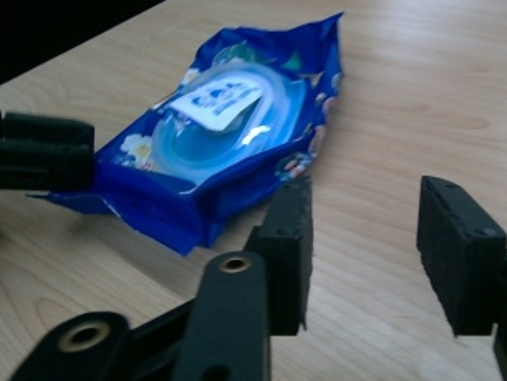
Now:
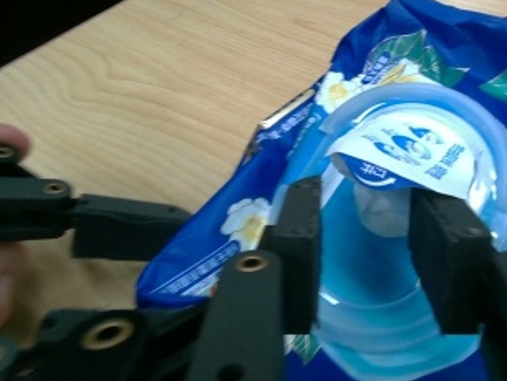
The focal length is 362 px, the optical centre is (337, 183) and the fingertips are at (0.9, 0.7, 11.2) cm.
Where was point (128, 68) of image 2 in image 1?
[83, 91]
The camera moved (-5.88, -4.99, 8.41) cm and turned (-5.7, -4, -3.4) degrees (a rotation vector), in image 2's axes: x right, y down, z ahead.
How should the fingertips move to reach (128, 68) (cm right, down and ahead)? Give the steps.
Match in image 1: (83, 91)
Lens distortion: small
Corrected for the turn = (83, 91) rotated by (5.7, 4, 3.4) degrees = (118, 42)
Parallax in y = 42 - 68 = -26 px
Pixels from centre = 42 - 183 = -141 px
Depth = (focal length * move down - pixels from centre * move ahead) / parallax = (362 * (-4.99) - (-141) * 8.41) / (-26) = (-1806.38 - (-1185.81)) / (-26) = -620.57 / (-26) = 23.9 cm
Right of the camera ~ -14.0 cm
Down from the camera ~ -7.6 cm
From the fingertips = (right, down, depth) - fingertips = (-14.0, -7.6, 23.9) - (0.9, 0.7, 11.2) = (-14.9, -8.3, 12.7) cm
Would closing now pinch that exact spot? no
